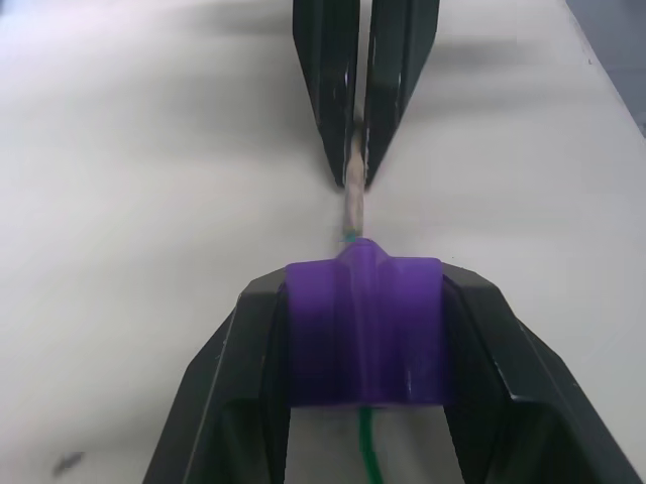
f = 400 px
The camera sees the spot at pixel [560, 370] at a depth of 0.060 m.
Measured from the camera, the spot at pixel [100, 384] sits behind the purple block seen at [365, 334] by 0.022 m.
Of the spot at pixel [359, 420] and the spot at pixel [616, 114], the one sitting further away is the spot at pixel [616, 114].
